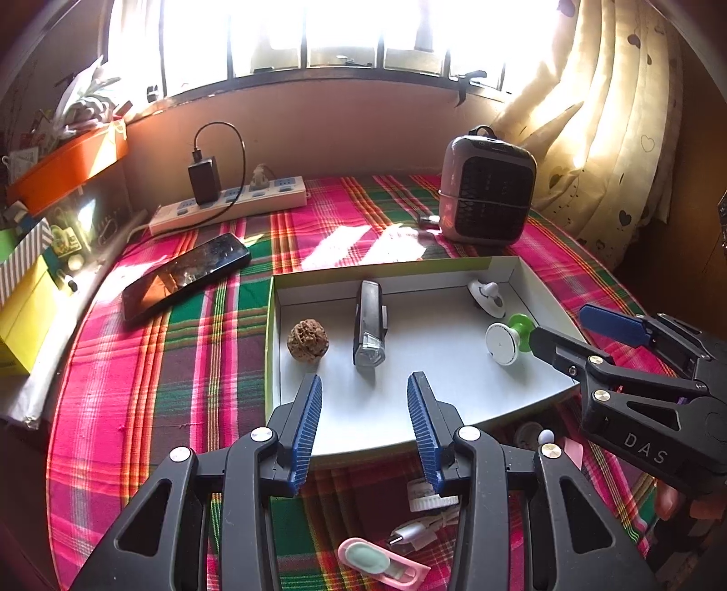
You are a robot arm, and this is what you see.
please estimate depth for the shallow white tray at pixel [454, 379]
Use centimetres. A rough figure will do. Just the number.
19
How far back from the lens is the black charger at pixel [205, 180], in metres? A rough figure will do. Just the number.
0.32
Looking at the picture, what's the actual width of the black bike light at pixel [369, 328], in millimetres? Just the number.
20
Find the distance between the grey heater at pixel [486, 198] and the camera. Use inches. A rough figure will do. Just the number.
11
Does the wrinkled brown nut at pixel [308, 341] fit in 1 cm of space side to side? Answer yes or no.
no
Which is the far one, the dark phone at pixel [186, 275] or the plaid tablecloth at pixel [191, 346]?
dark phone
